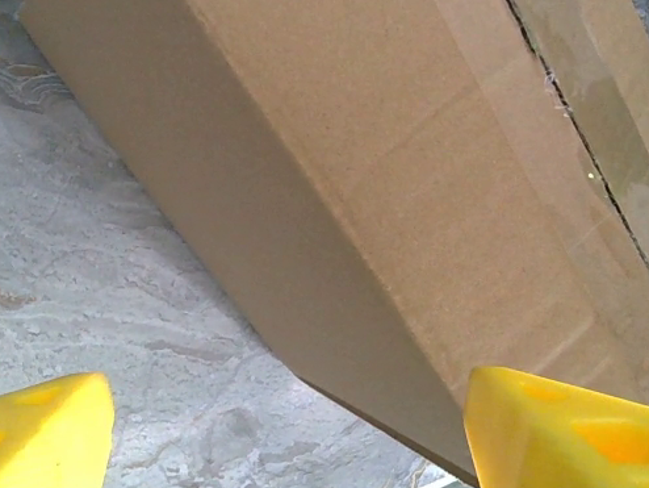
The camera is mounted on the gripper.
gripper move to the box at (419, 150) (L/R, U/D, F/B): 31 millimeters right / 31 millimeters up / 44 millimeters forward
